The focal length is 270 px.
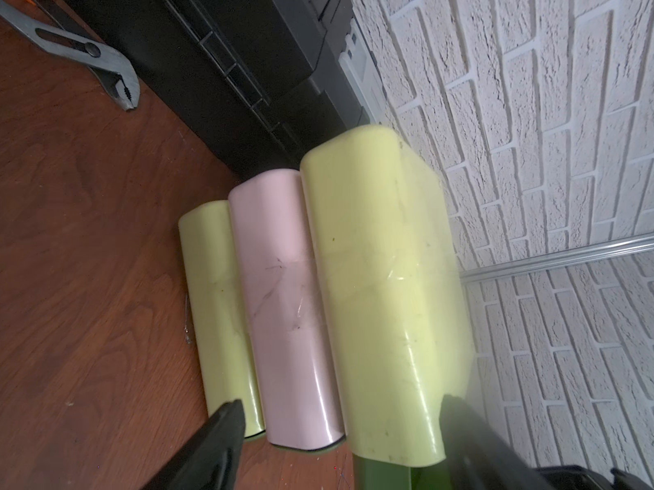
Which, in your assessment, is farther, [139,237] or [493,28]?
[493,28]

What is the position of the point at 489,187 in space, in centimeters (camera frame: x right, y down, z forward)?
(38.4, -12.7, 62.4)

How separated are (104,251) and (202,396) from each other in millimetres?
151

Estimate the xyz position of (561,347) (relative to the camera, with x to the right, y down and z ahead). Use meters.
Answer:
(0.597, 0.244, 0.653)

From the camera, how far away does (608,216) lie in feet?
2.038

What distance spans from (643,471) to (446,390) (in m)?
0.711

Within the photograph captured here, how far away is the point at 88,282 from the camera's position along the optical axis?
22.8 centimetres

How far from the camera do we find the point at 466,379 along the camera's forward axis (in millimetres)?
233

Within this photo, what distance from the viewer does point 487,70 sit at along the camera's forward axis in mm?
457

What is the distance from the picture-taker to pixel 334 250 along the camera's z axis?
181 mm

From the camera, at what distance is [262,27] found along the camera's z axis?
0.240 meters

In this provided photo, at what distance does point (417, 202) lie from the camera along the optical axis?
0.195 m

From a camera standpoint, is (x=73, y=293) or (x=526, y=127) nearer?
(x=73, y=293)

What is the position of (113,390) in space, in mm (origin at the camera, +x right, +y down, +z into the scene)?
(-165, 106, 223)

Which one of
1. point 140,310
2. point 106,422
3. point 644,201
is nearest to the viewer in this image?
point 106,422

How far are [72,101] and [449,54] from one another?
507 mm

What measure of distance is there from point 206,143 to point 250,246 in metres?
0.194

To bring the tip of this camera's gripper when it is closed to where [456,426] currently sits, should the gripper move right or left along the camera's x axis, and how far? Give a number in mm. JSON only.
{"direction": "right", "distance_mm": 32}

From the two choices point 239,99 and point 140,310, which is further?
point 239,99

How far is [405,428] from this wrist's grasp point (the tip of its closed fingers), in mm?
89

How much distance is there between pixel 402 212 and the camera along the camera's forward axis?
0.561 feet

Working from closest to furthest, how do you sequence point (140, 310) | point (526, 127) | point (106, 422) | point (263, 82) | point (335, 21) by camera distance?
point (106, 422) < point (140, 310) < point (263, 82) < point (335, 21) < point (526, 127)

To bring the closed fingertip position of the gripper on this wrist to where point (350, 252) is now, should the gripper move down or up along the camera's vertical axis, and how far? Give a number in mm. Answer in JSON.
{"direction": "up", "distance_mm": 47}

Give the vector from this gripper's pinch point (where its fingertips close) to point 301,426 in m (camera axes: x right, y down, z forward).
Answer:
(-0.025, 0.069, 0.101)

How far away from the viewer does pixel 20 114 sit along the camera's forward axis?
22.3cm

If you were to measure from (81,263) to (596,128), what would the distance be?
773mm

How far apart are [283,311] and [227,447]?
0.401 ft
